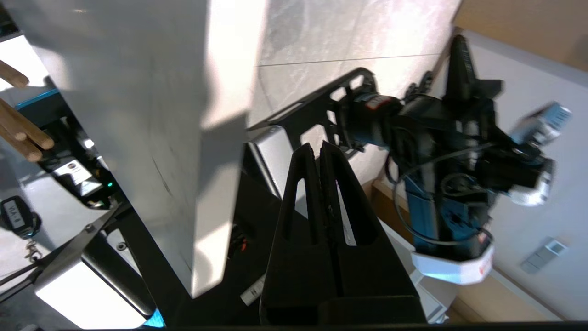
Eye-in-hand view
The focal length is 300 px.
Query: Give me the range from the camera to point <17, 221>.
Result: roughly 36.7 cm
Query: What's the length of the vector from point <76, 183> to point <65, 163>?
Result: roughly 5.1 cm
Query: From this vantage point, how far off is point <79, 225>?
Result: roughly 63.7 cm
